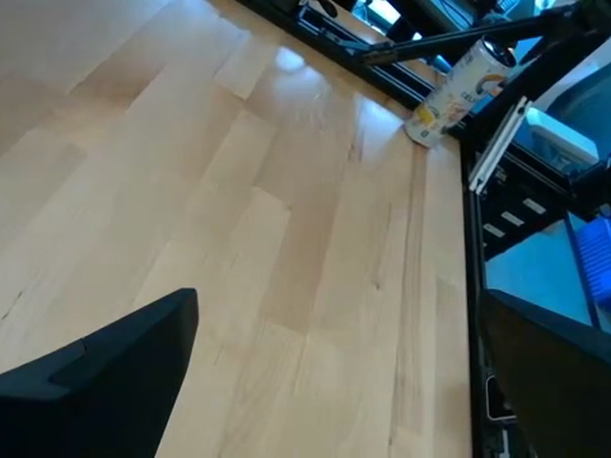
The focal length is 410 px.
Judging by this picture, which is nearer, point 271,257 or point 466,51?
point 271,257

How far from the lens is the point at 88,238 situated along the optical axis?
1.021 ft

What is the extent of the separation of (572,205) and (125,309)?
2.400ft

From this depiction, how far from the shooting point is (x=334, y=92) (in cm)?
57.6

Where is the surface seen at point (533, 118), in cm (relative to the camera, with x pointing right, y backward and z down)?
(62.9, -114.4, -30.4)

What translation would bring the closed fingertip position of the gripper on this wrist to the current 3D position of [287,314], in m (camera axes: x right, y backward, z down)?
(-0.024, -0.249, 0.055)

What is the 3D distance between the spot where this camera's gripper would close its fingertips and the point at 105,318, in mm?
237

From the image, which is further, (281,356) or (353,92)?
(353,92)

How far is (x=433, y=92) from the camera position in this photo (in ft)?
1.872

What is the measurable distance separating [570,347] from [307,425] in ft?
0.918

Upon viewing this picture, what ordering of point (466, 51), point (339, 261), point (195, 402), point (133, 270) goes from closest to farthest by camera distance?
point (195, 402), point (133, 270), point (339, 261), point (466, 51)

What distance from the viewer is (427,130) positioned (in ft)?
1.929

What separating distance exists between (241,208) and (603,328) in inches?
95.88

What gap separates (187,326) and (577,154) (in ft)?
4.371

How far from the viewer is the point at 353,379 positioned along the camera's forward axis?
0.356m

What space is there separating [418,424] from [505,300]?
0.316 meters

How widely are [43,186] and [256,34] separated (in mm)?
363

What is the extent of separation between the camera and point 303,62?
58.0 cm

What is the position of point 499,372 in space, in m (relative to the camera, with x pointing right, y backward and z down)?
(0.045, -0.097, 0.034)

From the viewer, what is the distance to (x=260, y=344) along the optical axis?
33.3cm

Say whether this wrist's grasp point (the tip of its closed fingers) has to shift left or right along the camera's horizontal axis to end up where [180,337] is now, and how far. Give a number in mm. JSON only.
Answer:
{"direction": "left", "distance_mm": 36}

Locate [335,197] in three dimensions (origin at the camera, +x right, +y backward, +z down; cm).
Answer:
(3.3, -46.5, -3.5)

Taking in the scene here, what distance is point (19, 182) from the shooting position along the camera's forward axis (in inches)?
12.15

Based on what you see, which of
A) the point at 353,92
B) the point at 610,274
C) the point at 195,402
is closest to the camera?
the point at 195,402

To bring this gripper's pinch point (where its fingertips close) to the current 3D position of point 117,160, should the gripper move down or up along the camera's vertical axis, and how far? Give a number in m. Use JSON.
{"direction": "up", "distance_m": 0.080}

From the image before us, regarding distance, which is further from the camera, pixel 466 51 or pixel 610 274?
pixel 610 274

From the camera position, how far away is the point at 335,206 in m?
0.457
